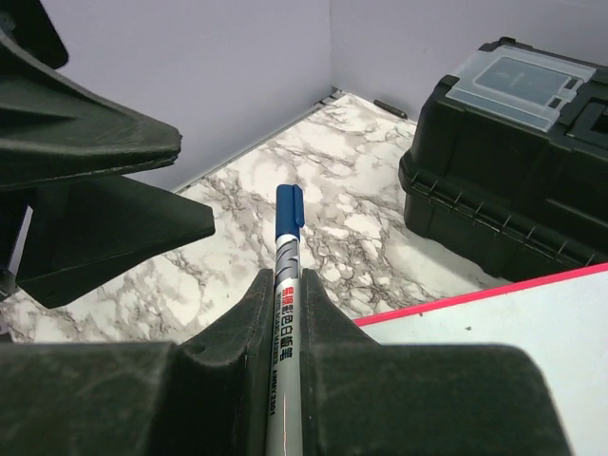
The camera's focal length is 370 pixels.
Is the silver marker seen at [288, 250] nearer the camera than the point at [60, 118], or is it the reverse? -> The point at [60, 118].
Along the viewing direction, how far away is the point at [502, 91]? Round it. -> About 38 cm.
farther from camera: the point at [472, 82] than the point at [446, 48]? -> No.
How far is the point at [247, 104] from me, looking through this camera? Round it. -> About 69 cm.
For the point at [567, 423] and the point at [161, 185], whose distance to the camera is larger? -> The point at [161, 185].
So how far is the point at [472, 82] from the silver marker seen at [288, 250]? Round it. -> About 35 cm.
